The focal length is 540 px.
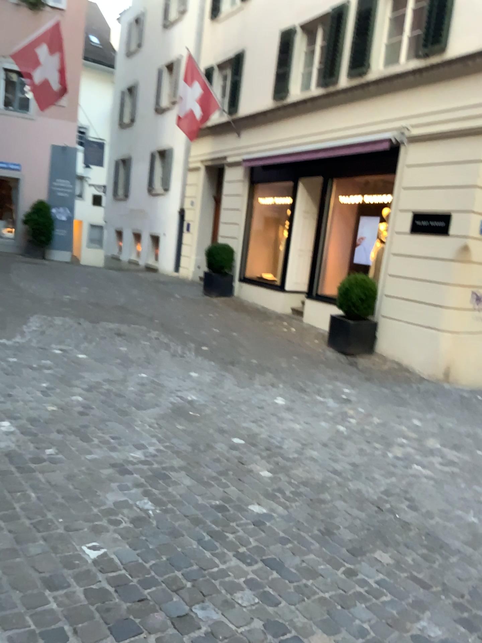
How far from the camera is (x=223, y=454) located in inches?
145

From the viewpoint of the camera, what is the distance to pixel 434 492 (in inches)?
148

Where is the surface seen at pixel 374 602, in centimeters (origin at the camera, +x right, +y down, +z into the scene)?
(57, 122, 228)

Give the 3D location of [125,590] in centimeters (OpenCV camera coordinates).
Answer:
(-43, 103, 202)

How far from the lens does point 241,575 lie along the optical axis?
2.26 meters

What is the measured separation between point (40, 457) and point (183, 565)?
1188 mm

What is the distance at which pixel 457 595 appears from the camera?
2.48 m

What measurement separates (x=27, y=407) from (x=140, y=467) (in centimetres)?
112

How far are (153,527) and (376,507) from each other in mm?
1475

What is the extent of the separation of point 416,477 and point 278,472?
114 cm

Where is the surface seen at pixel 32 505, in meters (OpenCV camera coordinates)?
(-0.96, 0.88, 2.48)

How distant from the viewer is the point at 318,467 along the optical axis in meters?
3.79

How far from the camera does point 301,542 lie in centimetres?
265

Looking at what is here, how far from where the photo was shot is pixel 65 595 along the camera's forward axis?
6.35ft

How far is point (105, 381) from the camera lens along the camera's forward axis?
4.80 m

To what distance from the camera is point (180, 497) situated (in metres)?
2.88
